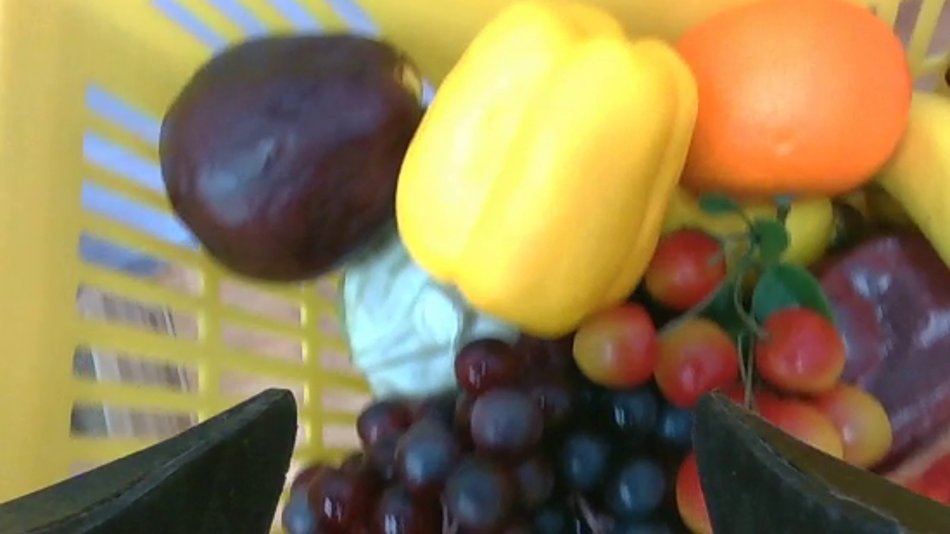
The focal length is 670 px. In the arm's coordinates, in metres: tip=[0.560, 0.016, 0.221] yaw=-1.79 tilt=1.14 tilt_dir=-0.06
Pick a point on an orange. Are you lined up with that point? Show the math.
Orange: at (804, 76)
Where the gripper would land, going straight down: (561, 432)
Gap right in the picture ≈ 0.076 m
Gap up in the picture ≈ 0.094 m
Picture right, in the arm's axes = (cos(yaw), sin(yaw)) = (cos(-1.79), sin(-1.79)) = (-0.217, -0.976)
Picture up, in the arm's axes = (-sin(yaw), cos(yaw)) = (0.976, -0.217)
Move = gap right × picture right + gap up × picture up = 0.076 × (-0.217, -0.976) + 0.094 × (0.976, -0.217) = (0.075, -0.095) m
Target = tip + move = (0.560, 0.016) + (0.075, -0.095) = (0.635, -0.079) m
Length of the move = √(0.075² + (-0.095)²) = 0.121 m
Lined up (within 0.02 m)? 0.121 ≥ 0.02, so no
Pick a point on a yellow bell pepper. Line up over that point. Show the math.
Yellow bell pepper: at (543, 166)
Where the gripper would land, going straight down: (561, 432)
Gap right in the picture ≈ 0.011 m (measured in the arm's xy plane; from this camera angle, the point appears left of the landing spot)
Gap up in the picture ≈ 0.059 m
Picture right, in the arm's axes = (cos(yaw), sin(yaw)) = (cos(-1.79), sin(-1.79)) = (-0.217, -0.976)
Picture up, in the arm's axes = (-sin(yaw), cos(yaw)) = (0.976, -0.217)
Move = gap right × picture right + gap up × picture up = 0.011 × (-0.217, -0.976) + 0.059 × (0.976, -0.217) = (0.055, -0.024) m
Target = tip + move = (0.560, 0.016) + (0.055, -0.024) = (0.615, -0.008) m
Length of the move = √(0.055² + (-0.024)²) = 0.060 m
Already lined up (within 0.02 m)? 0.060 ≥ 0.02, so no
